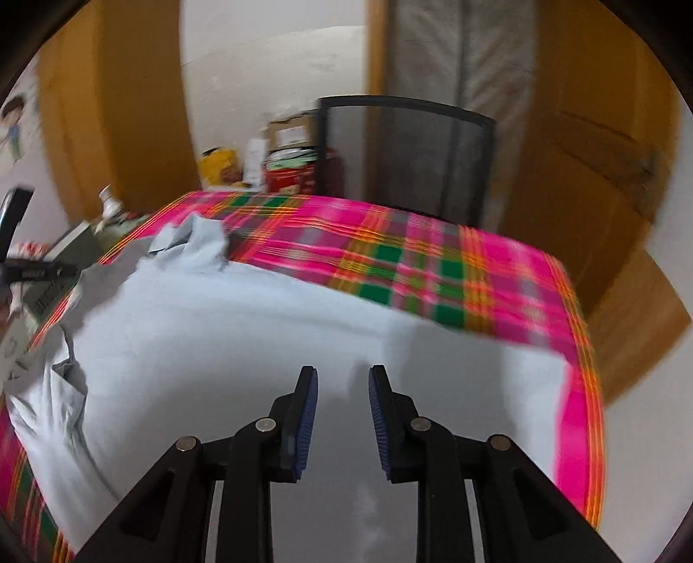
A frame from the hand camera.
- need distance the point at x=353, y=257 to the point at x=163, y=336
I need it in inches.
= 8.7
- In this picture, how far from the camera is the point at x=236, y=142? I need it in inches.
= 43.2
- How far back from the lens is the point at x=163, y=336? I need it in inches.
= 8.5
- Is the point at x=218, y=406 at less than 20in from the camera?
= yes
- How far is the point at x=353, y=257 from me, looking through this camera? I need it in inches.
= 11.7
- What distance separates the point at x=218, y=406 from the point at x=305, y=275? I need it in inches.
= 6.3
- Identify whichever of the point at x=476, y=350 and the point at x=122, y=284 lies farther from the camera.
= point at x=122, y=284
